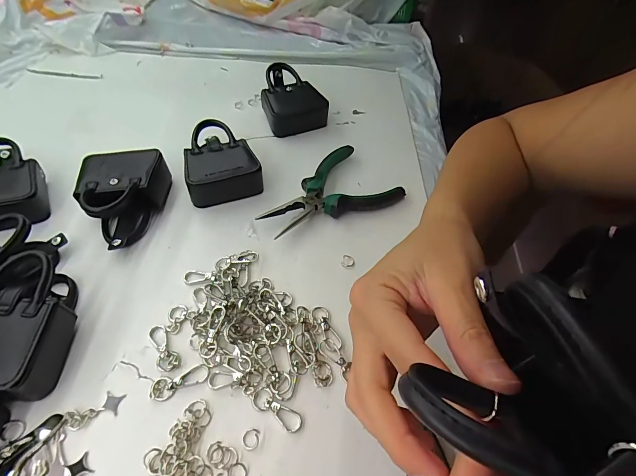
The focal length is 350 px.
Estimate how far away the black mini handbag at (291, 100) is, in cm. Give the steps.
Opposite edges: (282, 62), (282, 137)
Actual size across the view ≈ 10.0 cm
Size in pixels = 137 - 62 = 75 px
Depth = focal length × actual size / size in pixels = 350 × 10.0 / 75 = 46.7 cm
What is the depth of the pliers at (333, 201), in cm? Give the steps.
Opposite edges: (279, 233), (405, 196)
Actual size across the view ≈ 14.2 cm
Size in pixels = √((405 - 279)² + (233 - 196)²) = 131 px
Depth = focal length × actual size / size in pixels = 350 × 14.2 / 131 = 37.9 cm
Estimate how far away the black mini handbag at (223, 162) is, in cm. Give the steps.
Opposite edges: (211, 118), (211, 206)
Actual size across the view ≈ 9.7 cm
Size in pixels = 206 - 118 = 88 px
Depth = focal length × actual size / size in pixels = 350 × 9.7 / 88 = 38.6 cm
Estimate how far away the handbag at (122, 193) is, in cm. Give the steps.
Opposite edges: (121, 151), (121, 248)
Actual size across the view ≈ 9.5 cm
Size in pixels = 248 - 151 = 97 px
Depth = focal length × actual size / size in pixels = 350 × 9.5 / 97 = 34.3 cm
